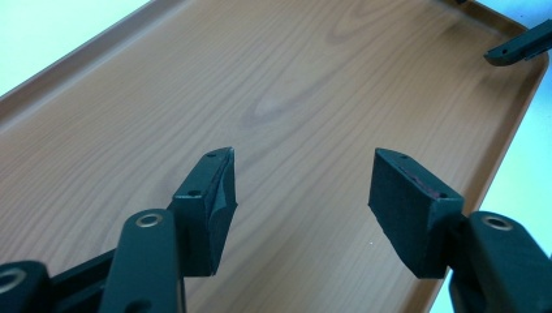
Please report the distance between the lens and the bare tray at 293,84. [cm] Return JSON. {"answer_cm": 20.6}
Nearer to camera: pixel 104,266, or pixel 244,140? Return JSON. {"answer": "pixel 104,266"}
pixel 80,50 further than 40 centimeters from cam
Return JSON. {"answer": false}
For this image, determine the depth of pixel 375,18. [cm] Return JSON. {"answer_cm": 23.7}
